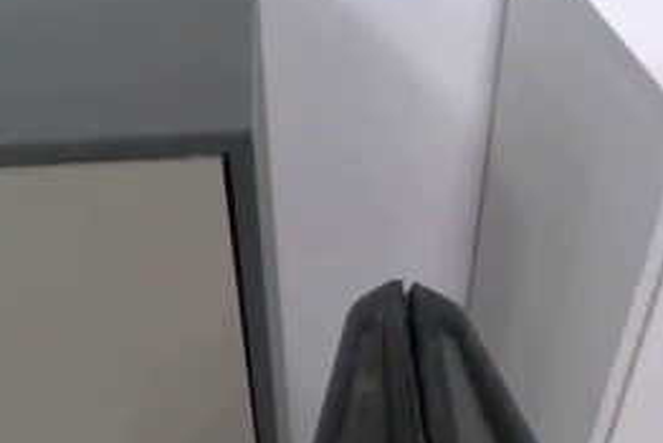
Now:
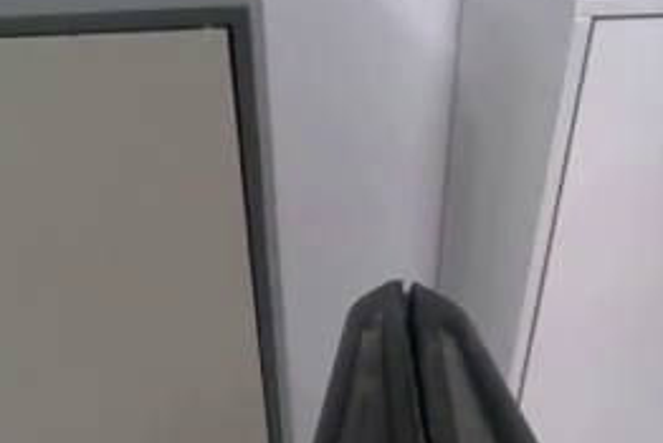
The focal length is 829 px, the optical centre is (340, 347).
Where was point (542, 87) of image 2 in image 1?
[623, 204]
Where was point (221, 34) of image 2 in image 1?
[216, 162]
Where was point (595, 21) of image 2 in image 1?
out of view
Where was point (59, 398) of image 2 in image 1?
out of view
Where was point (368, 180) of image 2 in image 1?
[386, 259]
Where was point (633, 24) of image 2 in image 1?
out of view
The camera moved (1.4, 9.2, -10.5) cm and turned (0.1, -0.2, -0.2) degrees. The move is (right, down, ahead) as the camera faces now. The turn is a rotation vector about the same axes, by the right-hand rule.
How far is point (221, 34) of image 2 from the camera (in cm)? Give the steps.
Same point in image 1: (216, 162)
Lens distortion: small
With the camera's turn undone = (216, 162) rotated by (-0.1, 0.2, 0.2) degrees = (220, 163)
Parallax in y = 163 - 34 = 129 px
Pixels from centre = 163 - 347 = -184 px
Depth = (focal length * move down - pixels from centre * move ahead) / parallax = (829 * 9.2 - (-184) * (-10.5)) / 129 = (7626.8 - 1932) / 129 = 5694.8 / 129 = 44.1 cm
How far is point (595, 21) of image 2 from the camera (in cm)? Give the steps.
Same point in image 1: out of view, so can't triangulate
Depth by eye ~ 44.4 cm
